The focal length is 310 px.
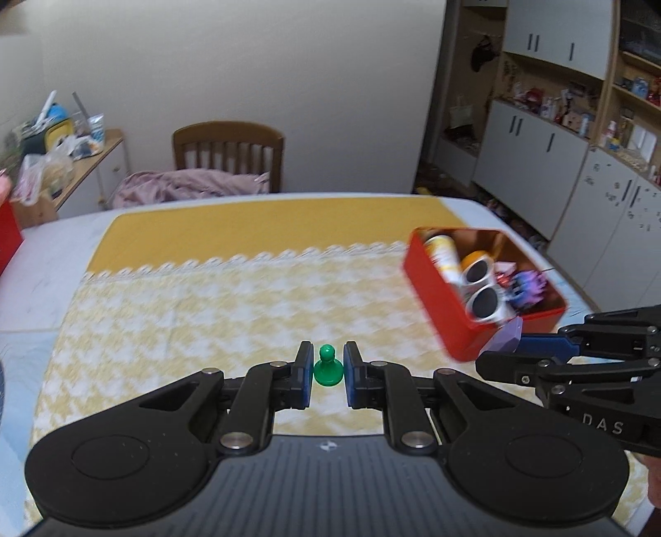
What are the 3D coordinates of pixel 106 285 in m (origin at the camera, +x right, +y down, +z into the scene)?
(-0.311, 0.014, 0.354)

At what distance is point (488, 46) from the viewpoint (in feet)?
6.902

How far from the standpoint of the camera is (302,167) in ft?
4.096

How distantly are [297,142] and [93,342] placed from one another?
1091 mm

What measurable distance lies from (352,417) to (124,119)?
48.28 inches

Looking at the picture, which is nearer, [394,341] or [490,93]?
[394,341]

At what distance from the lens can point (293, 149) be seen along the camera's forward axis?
3.891 feet

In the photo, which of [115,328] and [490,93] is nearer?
[115,328]

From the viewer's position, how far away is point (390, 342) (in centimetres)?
33.8

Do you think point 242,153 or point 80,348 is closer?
point 80,348

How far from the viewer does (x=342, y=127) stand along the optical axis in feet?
3.872

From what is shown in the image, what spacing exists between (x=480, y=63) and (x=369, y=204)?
116.88 inches

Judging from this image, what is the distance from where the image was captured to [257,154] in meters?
1.055

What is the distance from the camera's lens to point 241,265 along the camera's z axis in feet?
1.359

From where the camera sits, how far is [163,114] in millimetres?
923

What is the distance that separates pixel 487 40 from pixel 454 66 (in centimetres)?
49.5

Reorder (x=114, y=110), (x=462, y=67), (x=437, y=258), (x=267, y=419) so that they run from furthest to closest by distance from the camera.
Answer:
(x=462, y=67) > (x=114, y=110) > (x=437, y=258) > (x=267, y=419)

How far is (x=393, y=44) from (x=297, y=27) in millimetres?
399

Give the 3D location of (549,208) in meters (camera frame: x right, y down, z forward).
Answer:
(1.594, -0.481, 1.771)

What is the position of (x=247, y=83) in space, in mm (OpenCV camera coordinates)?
(-297, -708, 958)

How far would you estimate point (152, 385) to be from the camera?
10.26 inches

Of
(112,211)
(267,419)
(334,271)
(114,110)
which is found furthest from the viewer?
(114,110)

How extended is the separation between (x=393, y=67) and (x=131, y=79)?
1.033 metres
